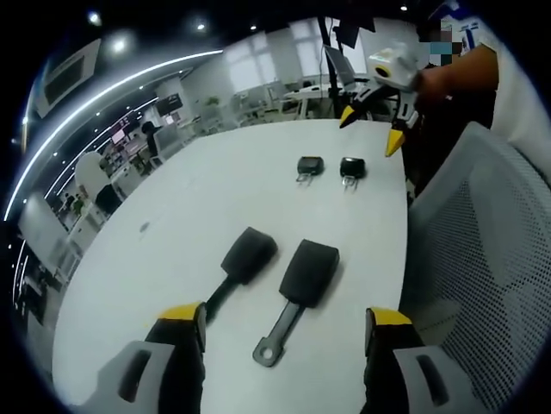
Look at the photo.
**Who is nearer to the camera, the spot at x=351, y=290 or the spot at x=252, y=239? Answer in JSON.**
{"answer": "spot at x=351, y=290"}

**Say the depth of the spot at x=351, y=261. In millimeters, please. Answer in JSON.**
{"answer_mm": 216}

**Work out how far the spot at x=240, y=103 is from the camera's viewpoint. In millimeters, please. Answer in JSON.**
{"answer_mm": 3400}

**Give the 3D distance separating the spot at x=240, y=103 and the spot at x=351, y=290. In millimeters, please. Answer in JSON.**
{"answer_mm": 4279}

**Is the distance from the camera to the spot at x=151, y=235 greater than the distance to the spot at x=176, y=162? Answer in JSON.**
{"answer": false}

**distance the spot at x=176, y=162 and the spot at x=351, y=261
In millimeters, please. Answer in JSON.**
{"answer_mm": 809}

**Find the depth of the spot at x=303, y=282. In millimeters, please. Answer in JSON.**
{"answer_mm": 190}

